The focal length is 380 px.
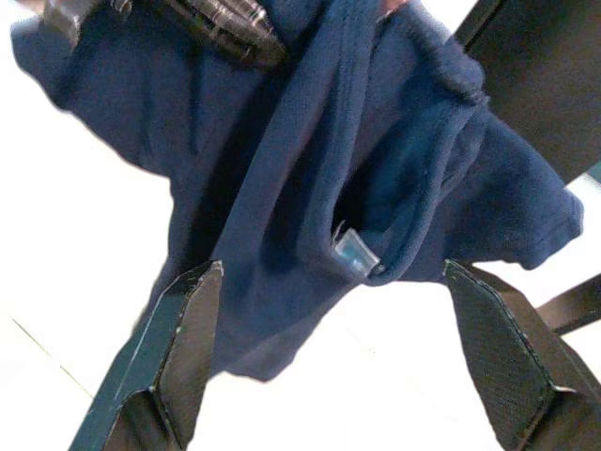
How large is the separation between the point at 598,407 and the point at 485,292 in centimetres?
2.8

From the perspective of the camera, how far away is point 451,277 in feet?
0.346

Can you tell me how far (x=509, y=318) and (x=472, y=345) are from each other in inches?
0.89

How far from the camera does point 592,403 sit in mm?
66

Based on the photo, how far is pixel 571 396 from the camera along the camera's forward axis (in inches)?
2.61

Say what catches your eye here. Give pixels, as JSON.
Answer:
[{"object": "cloth", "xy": [377, 178]}]

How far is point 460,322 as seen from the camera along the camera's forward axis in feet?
0.343

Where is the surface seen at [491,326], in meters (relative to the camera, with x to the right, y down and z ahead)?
(0.044, 0.025, 0.086)

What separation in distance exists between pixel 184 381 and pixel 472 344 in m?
0.071

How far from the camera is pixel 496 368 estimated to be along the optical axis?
8.4 centimetres

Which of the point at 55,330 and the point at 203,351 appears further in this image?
the point at 55,330

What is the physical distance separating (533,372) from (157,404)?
0.229 feet

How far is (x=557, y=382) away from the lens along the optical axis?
0.067 metres

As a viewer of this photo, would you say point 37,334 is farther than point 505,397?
Yes

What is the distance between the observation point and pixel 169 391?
70mm

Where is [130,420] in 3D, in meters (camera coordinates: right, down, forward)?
(-0.029, 0.035, 0.064)

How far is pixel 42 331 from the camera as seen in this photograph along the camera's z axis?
0.791 metres

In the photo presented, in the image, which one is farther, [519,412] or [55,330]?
[55,330]
